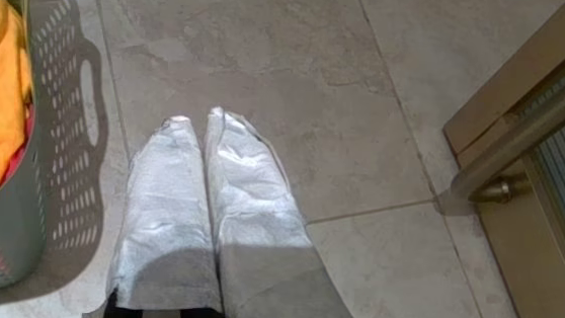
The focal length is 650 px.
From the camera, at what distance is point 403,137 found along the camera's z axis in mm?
818

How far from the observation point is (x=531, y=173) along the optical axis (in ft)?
2.38

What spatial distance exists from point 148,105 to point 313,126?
0.19 metres

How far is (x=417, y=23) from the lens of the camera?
2.899 feet

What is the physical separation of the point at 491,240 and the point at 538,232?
68 millimetres

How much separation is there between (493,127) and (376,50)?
7.21 inches

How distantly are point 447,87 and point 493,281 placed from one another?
233 mm

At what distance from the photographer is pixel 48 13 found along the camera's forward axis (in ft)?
2.55

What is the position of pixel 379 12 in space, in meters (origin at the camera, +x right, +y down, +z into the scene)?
(0.119, -0.185, 0.878)

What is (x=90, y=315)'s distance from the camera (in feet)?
2.12

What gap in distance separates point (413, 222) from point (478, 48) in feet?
0.82

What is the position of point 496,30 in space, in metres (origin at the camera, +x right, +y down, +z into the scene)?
(0.264, -0.162, 0.903)

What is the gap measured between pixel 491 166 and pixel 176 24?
1.284 ft

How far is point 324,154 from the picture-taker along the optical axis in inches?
30.90

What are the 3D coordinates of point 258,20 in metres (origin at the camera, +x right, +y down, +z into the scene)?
(-0.030, -0.172, 0.836)

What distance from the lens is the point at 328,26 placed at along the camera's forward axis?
0.85 meters

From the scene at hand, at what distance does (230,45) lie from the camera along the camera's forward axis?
81.4 cm

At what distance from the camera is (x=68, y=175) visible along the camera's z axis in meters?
0.70
